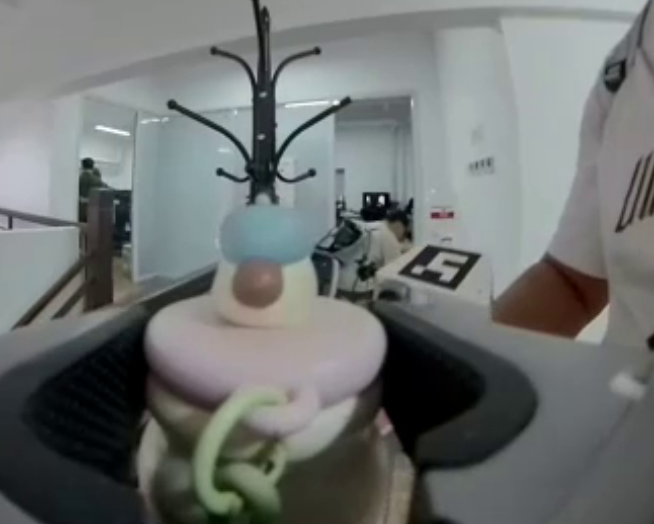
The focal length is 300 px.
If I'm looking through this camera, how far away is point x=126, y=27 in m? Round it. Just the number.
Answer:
1.4
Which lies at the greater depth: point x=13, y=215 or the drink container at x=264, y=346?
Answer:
point x=13, y=215
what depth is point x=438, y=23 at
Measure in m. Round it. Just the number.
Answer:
1.3
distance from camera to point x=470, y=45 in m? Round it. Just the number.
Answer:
1.7
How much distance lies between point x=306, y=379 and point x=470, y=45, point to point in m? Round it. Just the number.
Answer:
2.3
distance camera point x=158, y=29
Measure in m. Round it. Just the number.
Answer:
1.4
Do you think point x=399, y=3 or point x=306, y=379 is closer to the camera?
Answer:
point x=306, y=379
